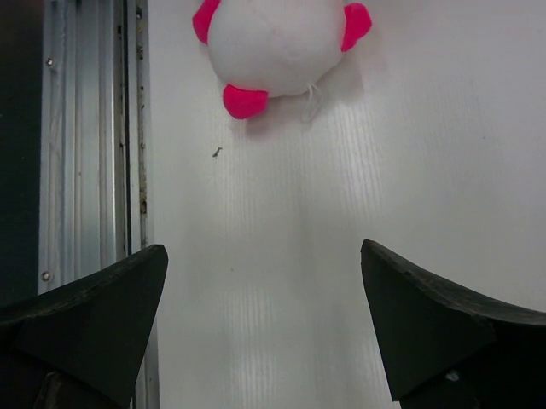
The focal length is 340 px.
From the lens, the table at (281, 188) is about 31.7 cm away.
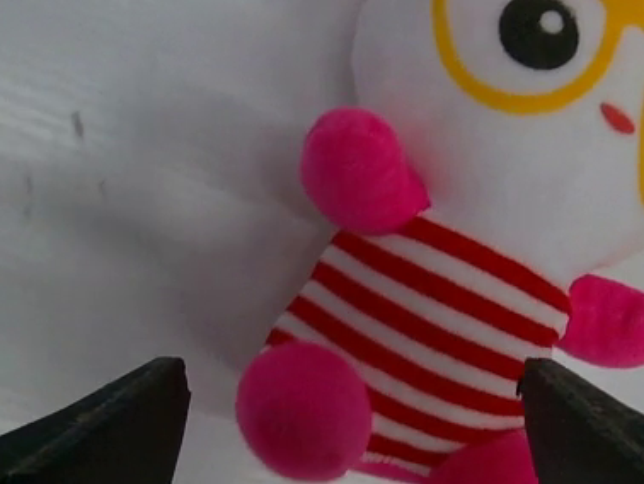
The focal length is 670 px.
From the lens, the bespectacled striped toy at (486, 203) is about 17.4 cm away.
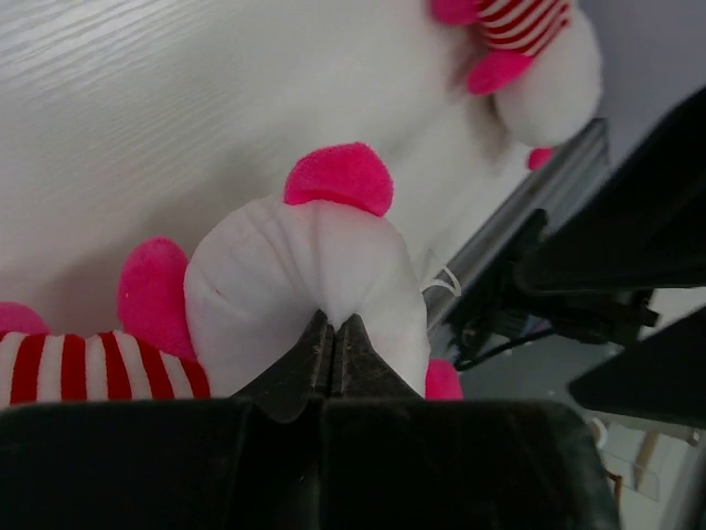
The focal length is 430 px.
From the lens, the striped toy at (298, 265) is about 13.9 cm away.
